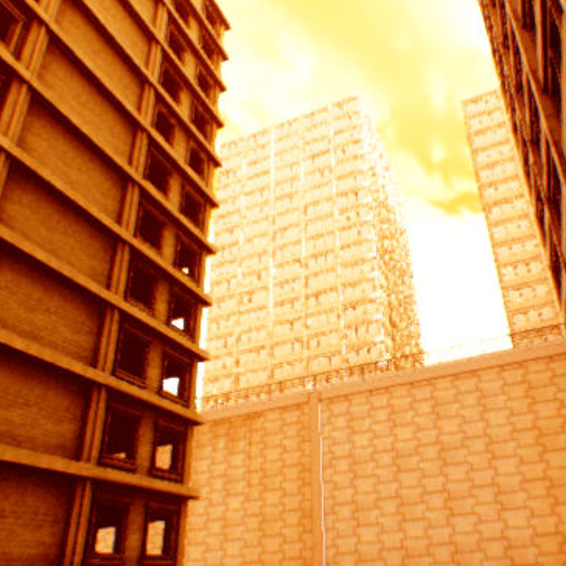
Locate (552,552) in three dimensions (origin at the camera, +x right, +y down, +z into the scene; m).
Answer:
(19.51, 19.54, 31.27)

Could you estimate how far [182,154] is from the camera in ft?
89.6

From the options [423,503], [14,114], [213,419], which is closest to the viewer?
[14,114]

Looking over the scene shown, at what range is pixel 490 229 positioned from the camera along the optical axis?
57.6 m

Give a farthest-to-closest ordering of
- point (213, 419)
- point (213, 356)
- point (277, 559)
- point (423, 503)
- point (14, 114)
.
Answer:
1. point (213, 356)
2. point (213, 419)
3. point (277, 559)
4. point (423, 503)
5. point (14, 114)

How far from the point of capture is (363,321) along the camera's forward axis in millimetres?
59706

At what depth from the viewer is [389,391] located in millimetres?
43805

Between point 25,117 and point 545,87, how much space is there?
16.4 meters

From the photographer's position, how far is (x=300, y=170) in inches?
3060

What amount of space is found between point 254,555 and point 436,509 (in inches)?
666

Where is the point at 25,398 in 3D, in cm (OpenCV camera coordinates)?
(-733, 350, 1559)

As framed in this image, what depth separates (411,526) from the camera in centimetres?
3701

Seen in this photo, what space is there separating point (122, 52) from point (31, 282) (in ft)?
41.2

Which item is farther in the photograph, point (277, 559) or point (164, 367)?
point (277, 559)

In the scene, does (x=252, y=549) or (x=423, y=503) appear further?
(x=252, y=549)

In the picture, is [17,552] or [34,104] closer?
[17,552]

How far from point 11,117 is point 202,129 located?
14100 mm

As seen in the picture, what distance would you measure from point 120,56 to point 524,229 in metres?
46.7

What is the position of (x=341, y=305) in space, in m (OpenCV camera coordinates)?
(7.61, 3.05, 62.15)

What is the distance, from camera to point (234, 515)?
45191mm

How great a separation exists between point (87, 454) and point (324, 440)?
102 feet

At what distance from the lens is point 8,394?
49.9ft

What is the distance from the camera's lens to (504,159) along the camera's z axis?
61444 mm
